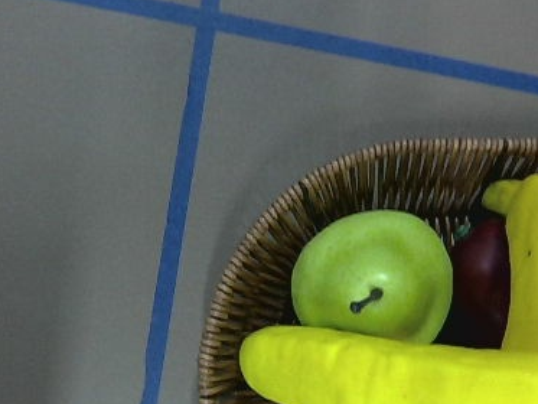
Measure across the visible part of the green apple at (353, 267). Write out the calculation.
Physical size: about 7.2 cm
Endpoints: (297, 259), (452, 283)
Apparent size = sqrt((452 - 297)^2 + (283 - 259)^2) = 157 px
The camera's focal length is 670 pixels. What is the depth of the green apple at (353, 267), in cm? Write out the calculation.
Distance from the camera = focal length * physical size / apparent size = 670 * 7.2 / 157 = 30.7 cm
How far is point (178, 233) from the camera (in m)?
0.353
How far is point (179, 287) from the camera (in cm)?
35.3
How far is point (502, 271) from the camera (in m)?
0.302
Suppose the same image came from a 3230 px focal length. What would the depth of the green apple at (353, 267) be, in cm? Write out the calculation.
Distance from the camera = focal length * physical size / apparent size = 3230 * 7.2 / 157 = 148.1 cm
